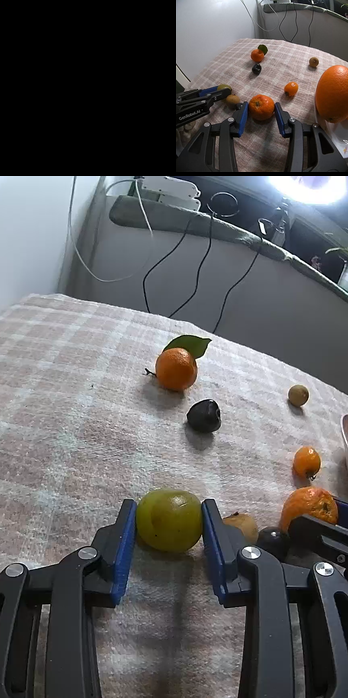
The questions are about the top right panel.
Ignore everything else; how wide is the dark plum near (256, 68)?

Probably around 2.2 cm.

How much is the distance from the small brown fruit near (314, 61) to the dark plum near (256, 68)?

Straight line: 14.6 cm.

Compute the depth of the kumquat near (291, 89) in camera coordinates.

Depth: 13.2 cm.

